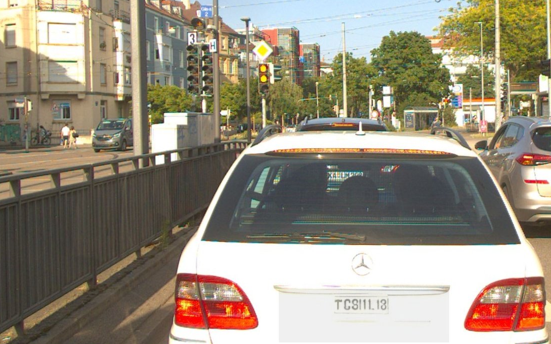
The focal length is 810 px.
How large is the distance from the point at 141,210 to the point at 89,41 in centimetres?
7227

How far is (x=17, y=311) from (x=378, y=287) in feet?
8.69

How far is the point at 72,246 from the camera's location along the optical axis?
615 centimetres

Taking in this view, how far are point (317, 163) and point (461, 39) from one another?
67.7 m

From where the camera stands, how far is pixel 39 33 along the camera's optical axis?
7504 centimetres

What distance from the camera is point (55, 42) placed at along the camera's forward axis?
2975 inches

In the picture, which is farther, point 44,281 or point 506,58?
point 506,58

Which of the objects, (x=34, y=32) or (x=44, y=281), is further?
(x=34, y=32)

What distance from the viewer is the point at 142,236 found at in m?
8.02

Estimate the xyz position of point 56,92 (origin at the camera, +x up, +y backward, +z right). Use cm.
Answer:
(691, -7569, -1967)

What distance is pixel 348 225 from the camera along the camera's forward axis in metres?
3.53

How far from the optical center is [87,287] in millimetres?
6612

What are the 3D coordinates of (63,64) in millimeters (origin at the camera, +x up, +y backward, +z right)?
(9362, -75920, -19226)

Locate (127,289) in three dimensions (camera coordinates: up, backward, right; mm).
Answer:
(-909, -6820, -1194)

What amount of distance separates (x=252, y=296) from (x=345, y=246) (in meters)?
0.44

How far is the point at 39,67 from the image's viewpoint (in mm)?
75406

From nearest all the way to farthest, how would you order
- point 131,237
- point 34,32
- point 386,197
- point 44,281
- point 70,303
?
point 386,197 < point 44,281 < point 70,303 < point 131,237 < point 34,32

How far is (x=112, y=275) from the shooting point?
7.32m

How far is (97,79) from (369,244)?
77943mm

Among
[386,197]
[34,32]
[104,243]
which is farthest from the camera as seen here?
[34,32]

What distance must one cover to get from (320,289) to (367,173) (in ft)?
1.88

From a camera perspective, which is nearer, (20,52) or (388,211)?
(388,211)

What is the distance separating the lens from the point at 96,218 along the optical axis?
661 cm
